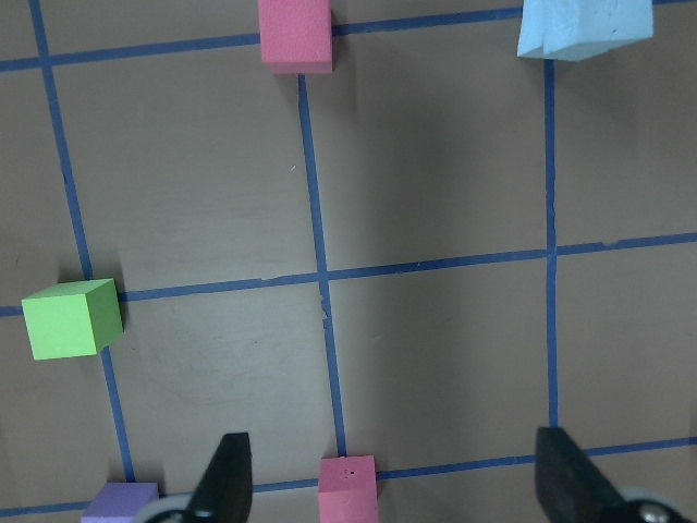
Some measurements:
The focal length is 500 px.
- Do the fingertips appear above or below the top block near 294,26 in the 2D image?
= Below
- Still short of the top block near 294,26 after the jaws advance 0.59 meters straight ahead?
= No
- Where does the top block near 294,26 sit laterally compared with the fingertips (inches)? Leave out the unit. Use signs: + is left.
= 2.5
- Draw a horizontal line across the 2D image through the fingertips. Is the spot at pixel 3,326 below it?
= No
